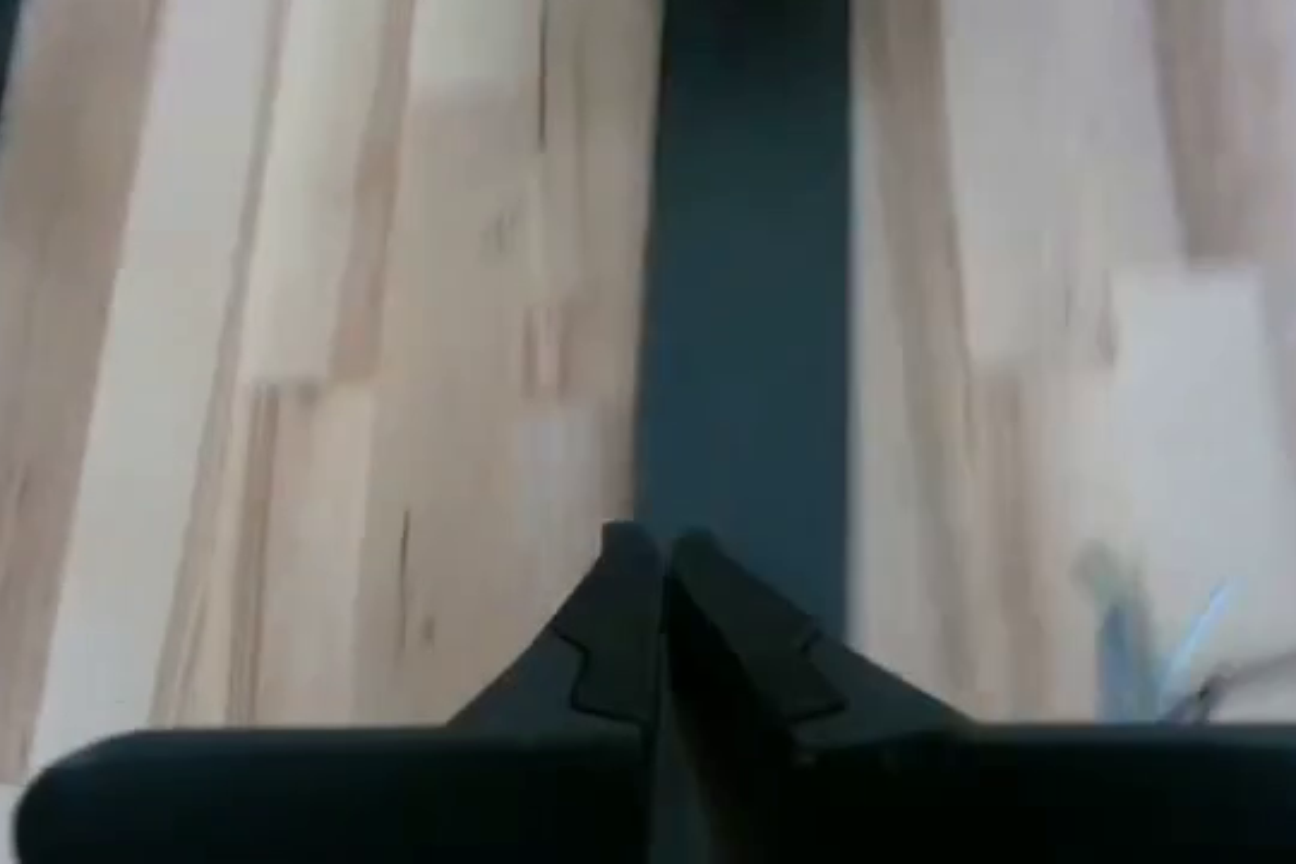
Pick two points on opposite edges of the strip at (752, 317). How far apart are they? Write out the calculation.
Actual size ≈ 5.9 cm
Edges: (647, 316), (846, 318)
Apparent size = √((846 − 647)² + (318 − 316)²) = 199 px
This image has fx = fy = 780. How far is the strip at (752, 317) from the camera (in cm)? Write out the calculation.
Depth = focal length × actual size / apparent size = 780 × 5.9 / 199 = 23.1 cm
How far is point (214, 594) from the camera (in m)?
0.220
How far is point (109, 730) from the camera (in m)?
0.212
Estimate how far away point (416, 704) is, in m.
0.210
